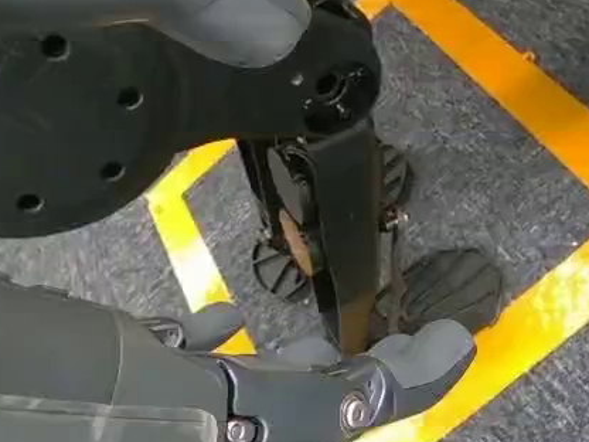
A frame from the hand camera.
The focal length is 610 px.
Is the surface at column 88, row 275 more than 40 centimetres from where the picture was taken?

Yes

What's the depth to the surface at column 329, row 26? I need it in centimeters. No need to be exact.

~32 centimetres

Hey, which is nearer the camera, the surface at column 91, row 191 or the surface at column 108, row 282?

The surface at column 91, row 191

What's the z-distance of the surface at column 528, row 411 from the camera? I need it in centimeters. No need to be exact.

~62 centimetres

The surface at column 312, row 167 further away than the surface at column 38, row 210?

Yes

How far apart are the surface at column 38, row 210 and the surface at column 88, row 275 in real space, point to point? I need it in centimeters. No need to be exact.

~87 centimetres

